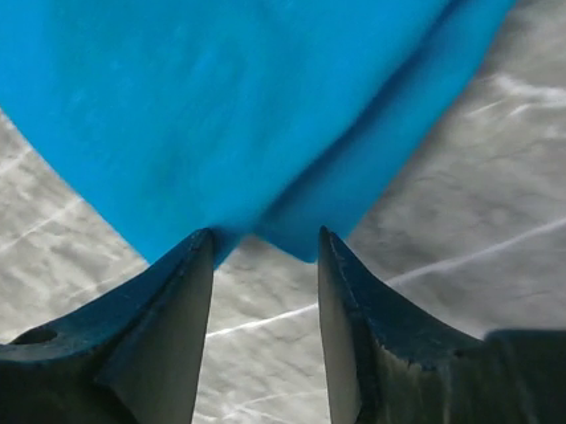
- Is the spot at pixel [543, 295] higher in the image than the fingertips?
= no
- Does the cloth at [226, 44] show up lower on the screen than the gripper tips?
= no
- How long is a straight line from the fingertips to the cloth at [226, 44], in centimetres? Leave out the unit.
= 5.6
